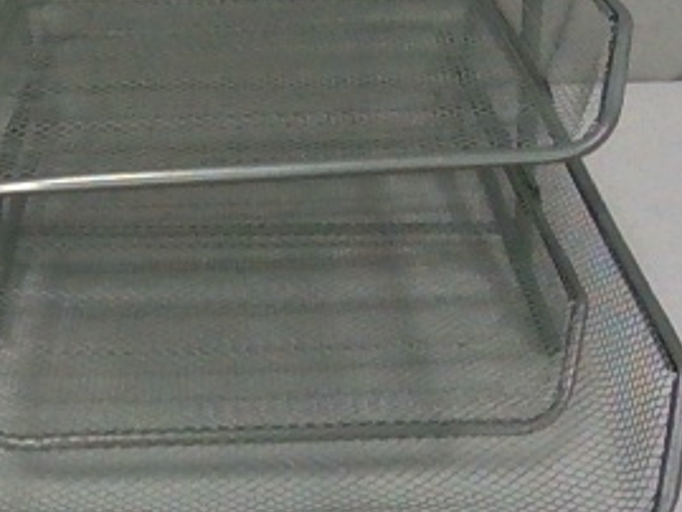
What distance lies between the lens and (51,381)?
1.547 ft

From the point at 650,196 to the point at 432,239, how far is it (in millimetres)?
152

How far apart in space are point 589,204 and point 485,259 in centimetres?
19.2

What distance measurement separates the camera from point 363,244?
22.59 inches

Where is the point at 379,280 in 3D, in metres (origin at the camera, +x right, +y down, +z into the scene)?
(0.019, 0.012, 0.550)

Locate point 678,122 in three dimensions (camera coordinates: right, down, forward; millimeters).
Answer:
(227, -92, 723)

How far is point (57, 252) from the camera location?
1.808 feet

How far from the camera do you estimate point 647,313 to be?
335 mm

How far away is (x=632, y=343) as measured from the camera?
0.34 meters

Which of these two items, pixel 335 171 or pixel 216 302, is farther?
pixel 216 302

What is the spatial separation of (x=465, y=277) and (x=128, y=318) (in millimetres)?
180

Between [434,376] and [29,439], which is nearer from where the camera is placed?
[29,439]

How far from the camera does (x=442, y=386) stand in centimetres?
48.8

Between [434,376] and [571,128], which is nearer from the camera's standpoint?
[571,128]

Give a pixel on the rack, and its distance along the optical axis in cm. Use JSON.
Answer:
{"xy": [257, 173], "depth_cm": 33.4}

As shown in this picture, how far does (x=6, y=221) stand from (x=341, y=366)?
0.21 m

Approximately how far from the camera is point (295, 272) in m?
0.55

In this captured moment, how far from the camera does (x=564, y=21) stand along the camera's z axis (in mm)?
405
